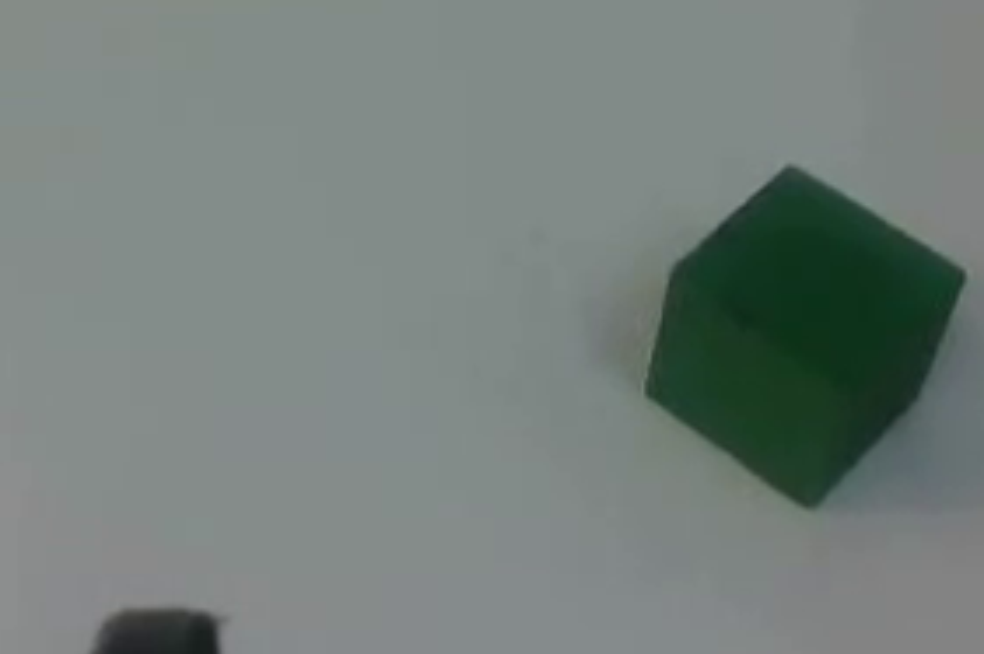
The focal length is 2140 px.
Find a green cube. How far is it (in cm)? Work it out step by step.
Location: (803, 320)
Opposite edges: (719, 446), (874, 213)
Span in the image = √((874 - 719)² + (446 - 213)²) = 280 px
Real span ≈ 6.7 cm
Distance = focal length × real span / span in the image = 2140 × 6.7 / 280 = 51.2 cm
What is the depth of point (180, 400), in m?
0.534
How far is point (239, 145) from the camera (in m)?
0.594
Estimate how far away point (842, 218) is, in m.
0.513
